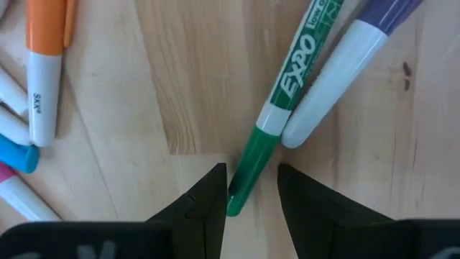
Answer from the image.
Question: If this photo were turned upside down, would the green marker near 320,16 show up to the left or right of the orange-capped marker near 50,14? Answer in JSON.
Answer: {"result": "left"}

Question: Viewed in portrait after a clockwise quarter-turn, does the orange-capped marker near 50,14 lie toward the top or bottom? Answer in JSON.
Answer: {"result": "top"}

